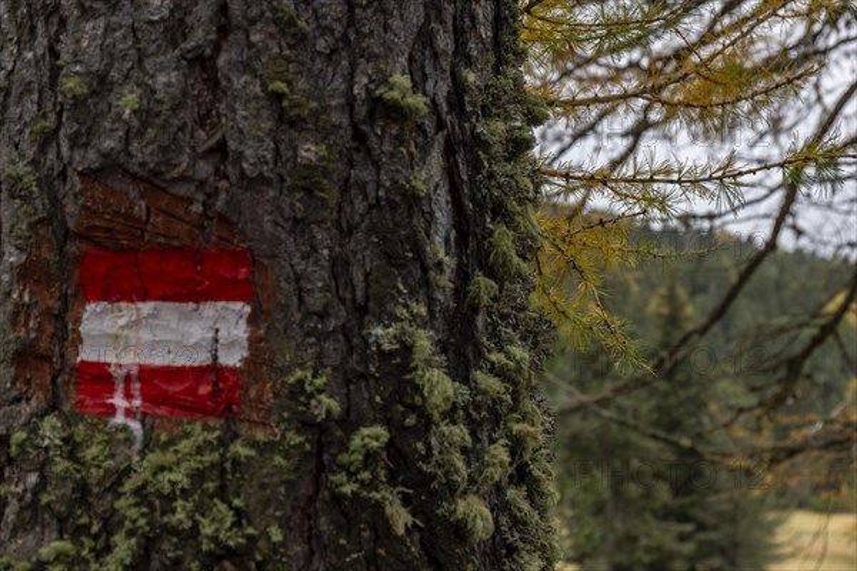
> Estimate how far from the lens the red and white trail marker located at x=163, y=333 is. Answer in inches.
Approx. 46.1 inches.
